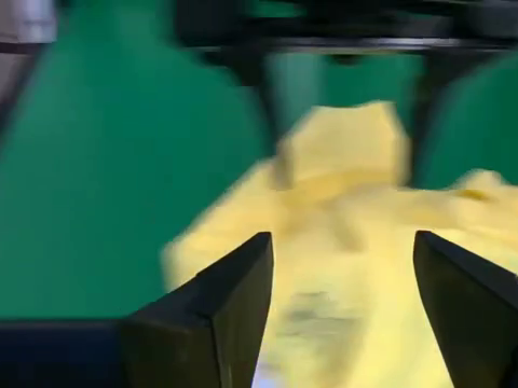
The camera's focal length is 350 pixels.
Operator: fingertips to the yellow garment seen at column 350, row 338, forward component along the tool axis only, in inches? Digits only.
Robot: 1.8
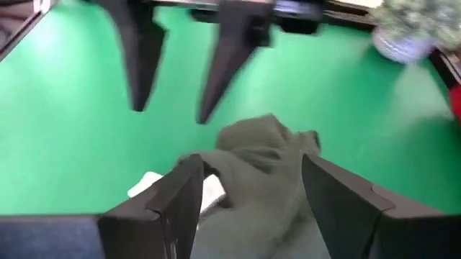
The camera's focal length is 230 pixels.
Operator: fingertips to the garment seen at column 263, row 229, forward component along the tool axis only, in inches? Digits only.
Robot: 3.4
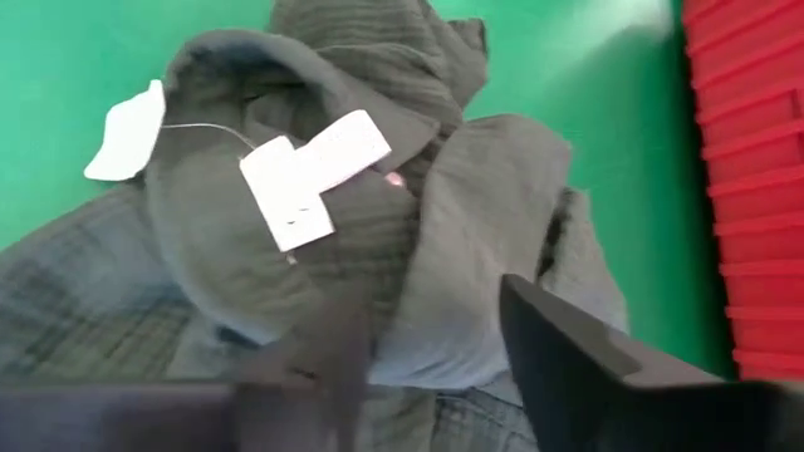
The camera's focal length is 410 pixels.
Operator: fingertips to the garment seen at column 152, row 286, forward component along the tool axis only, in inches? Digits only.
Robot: 2.0
